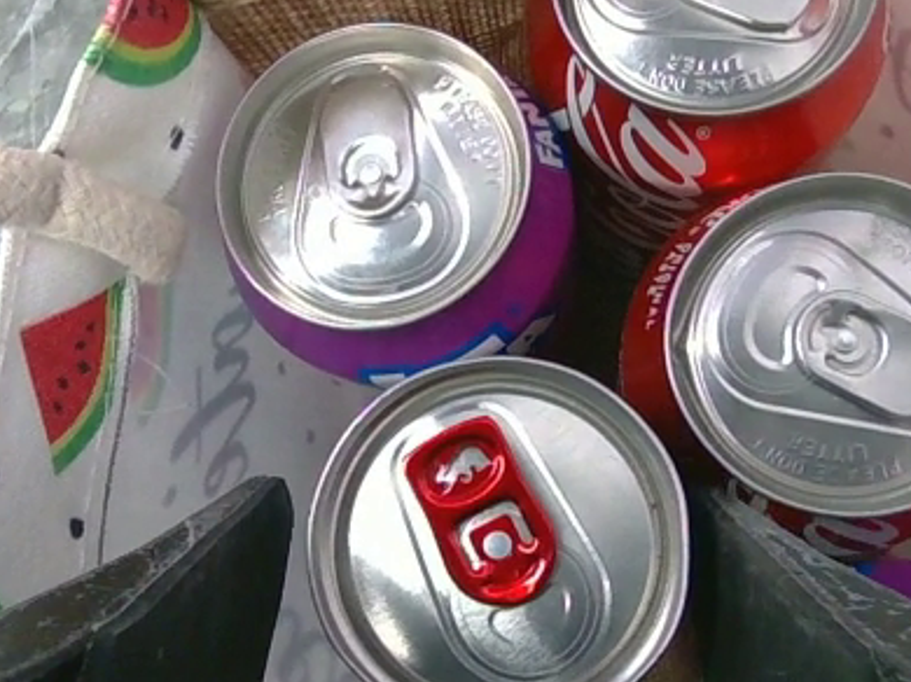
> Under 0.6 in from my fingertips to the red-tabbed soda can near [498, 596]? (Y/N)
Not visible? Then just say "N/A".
N
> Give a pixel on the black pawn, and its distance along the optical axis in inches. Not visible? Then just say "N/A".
N/A
